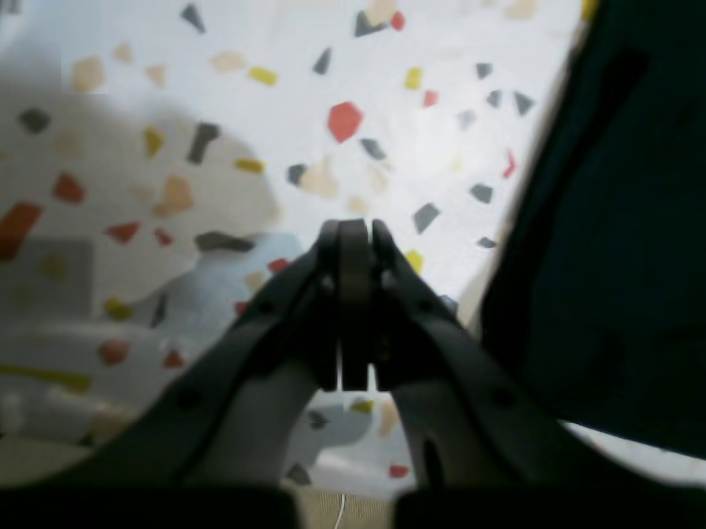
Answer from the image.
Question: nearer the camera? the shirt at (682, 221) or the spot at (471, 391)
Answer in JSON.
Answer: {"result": "spot at (471, 391)"}

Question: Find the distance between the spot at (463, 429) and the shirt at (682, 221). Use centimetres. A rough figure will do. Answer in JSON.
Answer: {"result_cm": 18}

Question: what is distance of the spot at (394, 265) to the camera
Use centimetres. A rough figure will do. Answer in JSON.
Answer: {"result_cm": 10}

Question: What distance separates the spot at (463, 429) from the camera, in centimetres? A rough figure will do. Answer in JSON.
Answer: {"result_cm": 7}

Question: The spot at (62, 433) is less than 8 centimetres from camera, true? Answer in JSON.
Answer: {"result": false}

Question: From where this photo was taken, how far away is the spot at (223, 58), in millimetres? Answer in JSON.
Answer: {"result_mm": 132}

